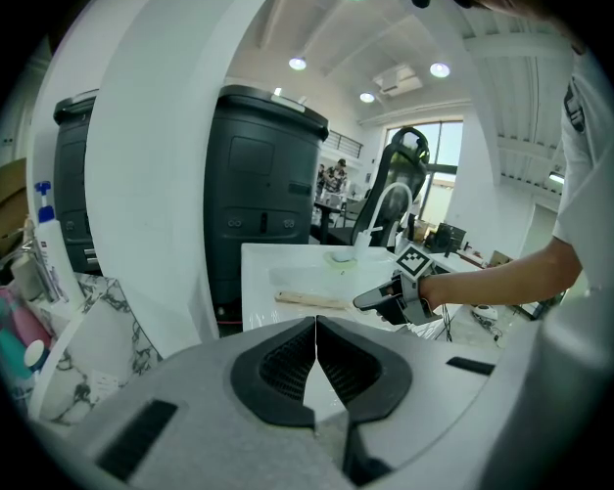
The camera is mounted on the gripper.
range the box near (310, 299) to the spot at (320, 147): 659 mm
